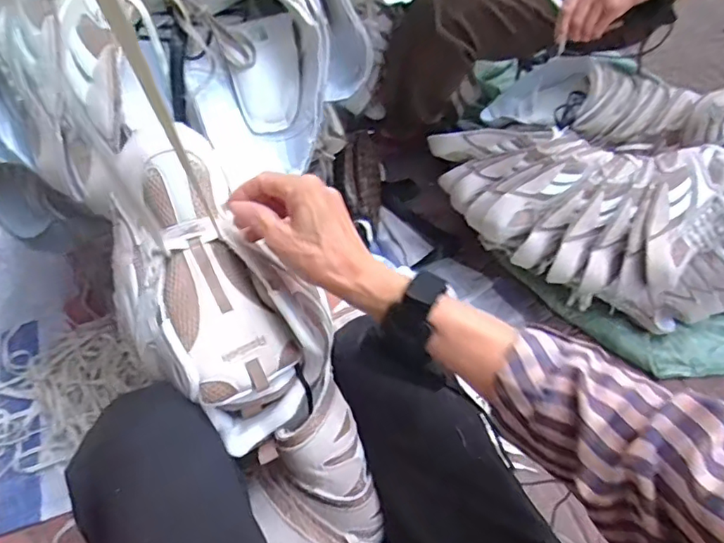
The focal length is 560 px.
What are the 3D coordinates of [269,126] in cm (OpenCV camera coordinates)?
(-11.1, -17.5, 67.4)

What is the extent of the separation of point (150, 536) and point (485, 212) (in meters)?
0.731

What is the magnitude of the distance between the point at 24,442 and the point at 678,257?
103.6 centimetres

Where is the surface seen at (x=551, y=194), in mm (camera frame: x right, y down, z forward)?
(299, -121, 884)

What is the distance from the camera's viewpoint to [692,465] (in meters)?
0.275

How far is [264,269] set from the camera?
44.5cm

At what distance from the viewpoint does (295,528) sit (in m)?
0.469

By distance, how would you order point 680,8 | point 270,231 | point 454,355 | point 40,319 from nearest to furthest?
1. point 454,355
2. point 270,231
3. point 40,319
4. point 680,8

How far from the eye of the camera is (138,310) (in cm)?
44.3

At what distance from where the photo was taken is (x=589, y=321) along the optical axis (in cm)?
99.4

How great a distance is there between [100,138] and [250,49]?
0.220 m

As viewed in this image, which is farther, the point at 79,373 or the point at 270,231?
the point at 79,373

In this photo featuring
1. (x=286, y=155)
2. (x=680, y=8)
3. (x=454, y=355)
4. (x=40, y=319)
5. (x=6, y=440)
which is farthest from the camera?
(x=680, y=8)

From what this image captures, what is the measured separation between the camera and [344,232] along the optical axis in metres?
0.400

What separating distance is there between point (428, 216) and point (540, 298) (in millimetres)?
321

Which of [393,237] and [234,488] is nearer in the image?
[234,488]

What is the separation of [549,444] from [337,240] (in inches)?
7.43

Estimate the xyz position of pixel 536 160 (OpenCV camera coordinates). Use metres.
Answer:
(0.278, -0.177, 0.895)

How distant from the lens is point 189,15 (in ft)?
2.066

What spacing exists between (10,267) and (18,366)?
0.181 meters

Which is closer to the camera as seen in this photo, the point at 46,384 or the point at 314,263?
the point at 314,263

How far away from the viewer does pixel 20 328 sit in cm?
103.9

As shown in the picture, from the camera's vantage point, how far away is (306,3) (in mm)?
636
